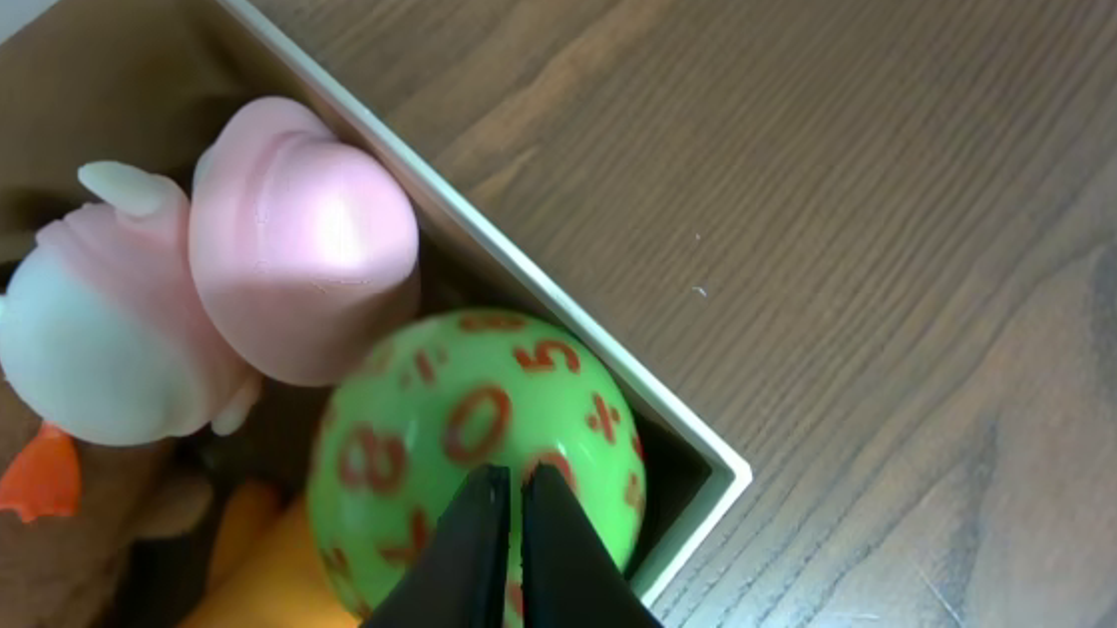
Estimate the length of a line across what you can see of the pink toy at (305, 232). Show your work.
Actual size ≈ 4.7 cm
Edges: (214, 324), (376, 162)
Size in the image = sqrt((376 - 214)^2 + (324 - 162)^2) = 229 px
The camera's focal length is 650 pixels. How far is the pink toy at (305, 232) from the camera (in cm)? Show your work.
Distance = focal length * actual size / size in the image = 650 * 4.7 / 229 = 13.3 cm
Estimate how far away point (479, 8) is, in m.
0.254
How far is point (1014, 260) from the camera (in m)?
0.232
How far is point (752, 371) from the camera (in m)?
0.221
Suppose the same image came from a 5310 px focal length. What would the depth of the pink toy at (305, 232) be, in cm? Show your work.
Distance = focal length * actual size / size in the image = 5310 * 4.7 / 229 = 109.0 cm
